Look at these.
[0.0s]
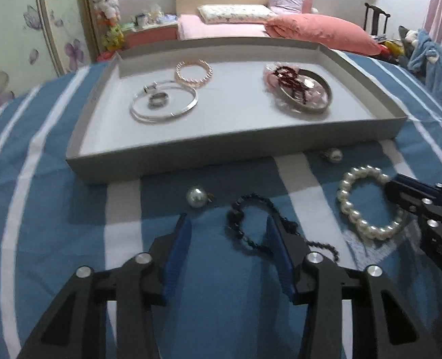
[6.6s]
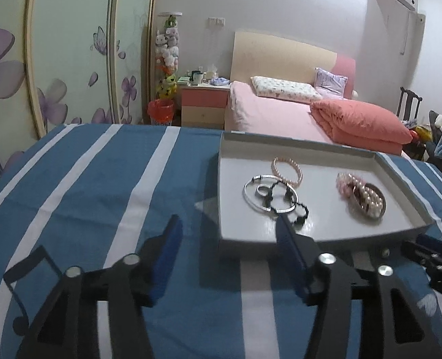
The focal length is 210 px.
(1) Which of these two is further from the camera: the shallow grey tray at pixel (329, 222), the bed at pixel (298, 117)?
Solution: The bed.
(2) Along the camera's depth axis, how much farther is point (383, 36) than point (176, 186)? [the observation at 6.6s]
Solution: 127.8 centimeters.
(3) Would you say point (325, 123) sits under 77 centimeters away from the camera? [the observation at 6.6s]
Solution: No.
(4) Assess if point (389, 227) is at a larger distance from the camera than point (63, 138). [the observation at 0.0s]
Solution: No.
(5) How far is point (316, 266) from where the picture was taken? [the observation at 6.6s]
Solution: 6.9 centimeters.
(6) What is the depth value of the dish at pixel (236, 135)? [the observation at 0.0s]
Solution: 12.7 centimeters.
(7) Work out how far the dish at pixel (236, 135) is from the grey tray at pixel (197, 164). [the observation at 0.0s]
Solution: 3.5 centimeters.
